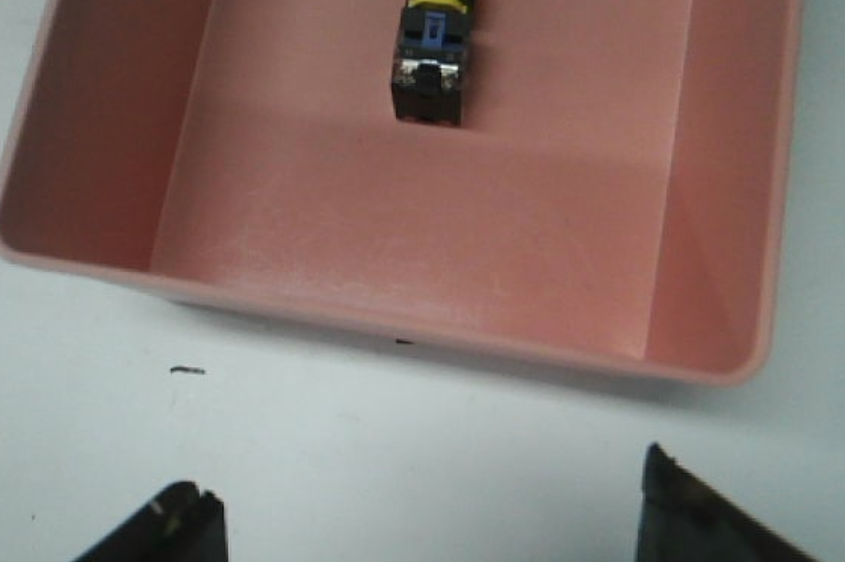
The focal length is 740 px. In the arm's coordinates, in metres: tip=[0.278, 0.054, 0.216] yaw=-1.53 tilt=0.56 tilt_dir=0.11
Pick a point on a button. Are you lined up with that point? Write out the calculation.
Button: pixel (433, 52)
Going straight down, the gripper lands at: (449, 499)
Error right in the image ≈ -0.001 m
Error up in the image ≈ 0.179 m
Image right, in the arm's axes = (cos(yaw), sin(yaw)) = (cos(-1.53), sin(-1.53)) = (0.041, -0.999)
Image up, in the arm's axes = (-sin(yaw), cos(yaw)) = (0.999, 0.041)
Move = error right × image right + error up × image up = -0.001 × (0.041, -0.999) + 0.179 × (0.999, 0.041) = (0.179, 0.008) m
Target = tip + move = (0.278, 0.054) + (0.179, 0.008) = (0.457, 0.062) m
Length of the move = √(0.179² + 0.008²) = 0.179 m
Lined up (within 0.02 m)? 0.179 ≥ 0.02, so no
